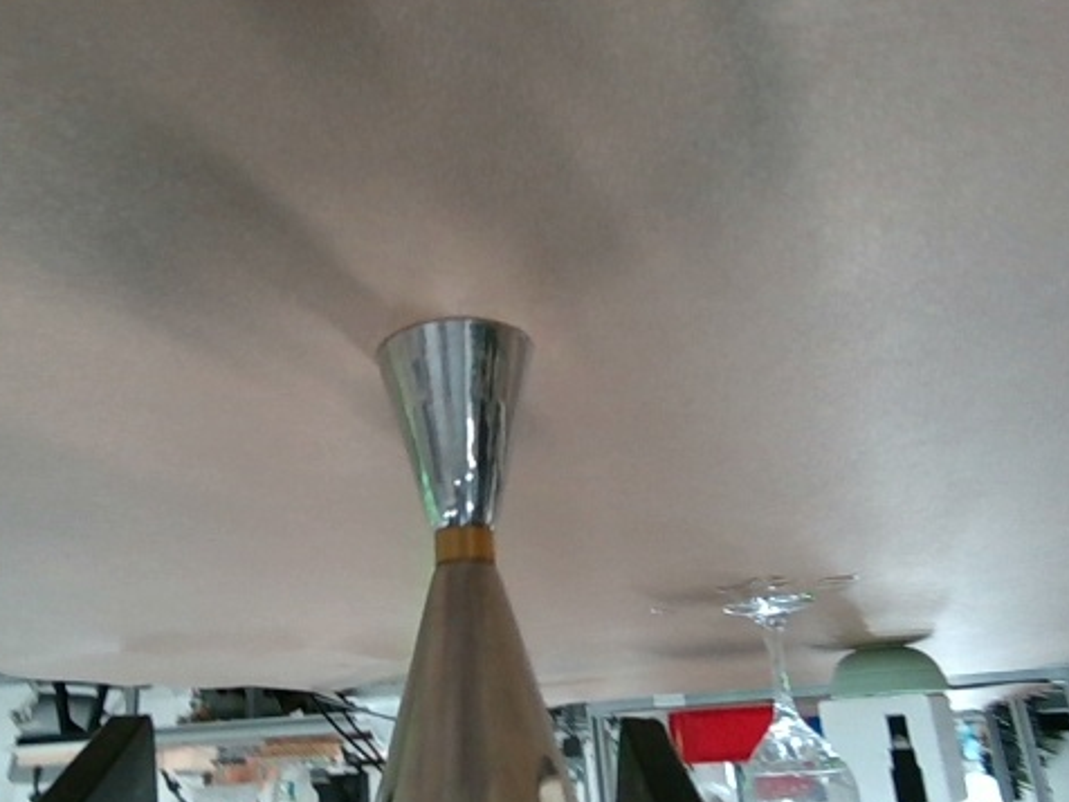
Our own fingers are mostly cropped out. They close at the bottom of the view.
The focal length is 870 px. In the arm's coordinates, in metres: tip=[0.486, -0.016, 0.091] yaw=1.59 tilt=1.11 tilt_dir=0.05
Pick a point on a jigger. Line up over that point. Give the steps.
Jigger: at (466, 573)
Where the gripper would land: (367, 309)
Gap right in the picture ≈ 0.019 m
Gap up in the picture ≈ -0.021 m
Picture right, in the arm's axes = (cos(yaw), sin(yaw)) = (cos(1.59), sin(1.59)) = (-0.019, 1.000)
Picture up, in the arm's axes = (-sin(yaw), cos(yaw)) = (-1.000, -0.019)
Move = gap right · picture right + gap up · picture up = 0.019 · (-0.019, 1.000) + (-0.021) · (-1.000, -0.019) = (0.021, 0.019) m
Goal = tip + move = (0.486, -0.016) + (0.021, 0.019) = (0.507, 0.003) m
Distance to move = √(0.021² + 0.019²) = 0.028 m
Lined up before the move (within 0.02 m)? 0.028 ≥ 0.02, so no
